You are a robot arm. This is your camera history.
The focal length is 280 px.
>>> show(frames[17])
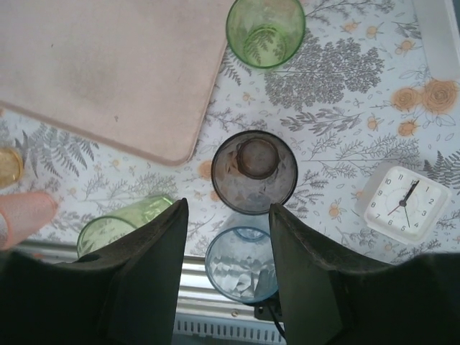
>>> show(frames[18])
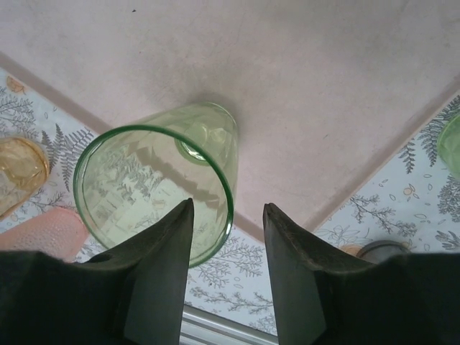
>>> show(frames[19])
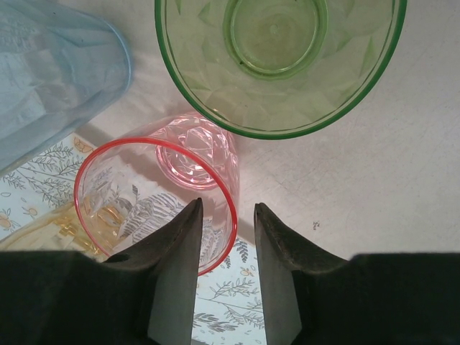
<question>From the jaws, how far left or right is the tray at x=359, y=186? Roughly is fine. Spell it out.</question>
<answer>right ten centimetres</answer>
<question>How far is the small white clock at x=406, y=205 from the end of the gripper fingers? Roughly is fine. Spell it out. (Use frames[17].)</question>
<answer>thirty-one centimetres</answer>
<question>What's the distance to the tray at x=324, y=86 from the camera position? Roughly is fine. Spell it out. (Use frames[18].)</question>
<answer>twenty-four centimetres</answer>
